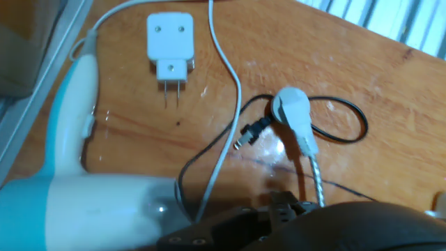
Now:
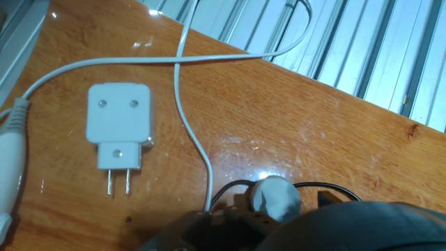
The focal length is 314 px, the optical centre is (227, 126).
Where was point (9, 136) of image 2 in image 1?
[86, 58]
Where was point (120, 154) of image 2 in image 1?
[173, 69]
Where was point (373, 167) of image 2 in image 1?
[371, 84]
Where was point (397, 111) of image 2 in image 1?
[395, 38]
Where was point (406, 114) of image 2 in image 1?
[403, 41]
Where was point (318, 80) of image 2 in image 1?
[329, 12]
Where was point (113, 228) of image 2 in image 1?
[166, 129]
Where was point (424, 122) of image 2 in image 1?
[418, 47]
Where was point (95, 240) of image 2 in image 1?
[154, 138]
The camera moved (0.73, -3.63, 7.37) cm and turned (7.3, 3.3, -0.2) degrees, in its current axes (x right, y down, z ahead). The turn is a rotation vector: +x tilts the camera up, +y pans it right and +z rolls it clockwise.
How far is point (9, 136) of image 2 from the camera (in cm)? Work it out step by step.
Match in image 1: (86, 58)
Lens distortion: small
With the camera's turn undone = (86, 58) rotated by (-7.3, -3.3, 0.2) degrees = (67, 97)
Parallax in x = 67 - 9 = 58 px
Pixels from centre = 67 - 227 = -160 px
Depth = (focal length * move right - pixels from centre * move ahead) / parallax = (314 * 0.73 - (-160) * 7.37) / 58 = (229.22 - (-1179.2)) / 58 = 1408.42 / 58 = 24.3 cm
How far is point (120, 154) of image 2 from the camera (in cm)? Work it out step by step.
Match in image 1: (173, 69)
Lens distortion: small
With the camera's turn undone = (173, 69) rotated by (-7.3, -3.3, 0.2) degrees = (155, 109)
Parallax in y = 109 - 154 = -45 px
Pixels from centre = 109 - 126 = -17 px
Depth = (focal length * move down - pixels from centre * move ahead) / parallax = (314 * (-3.63) - (-17) * 7.37) / (-45) = (-1139.82 - (-125.29)) / (-45) = -1014.53 / (-45) = 22.5 cm
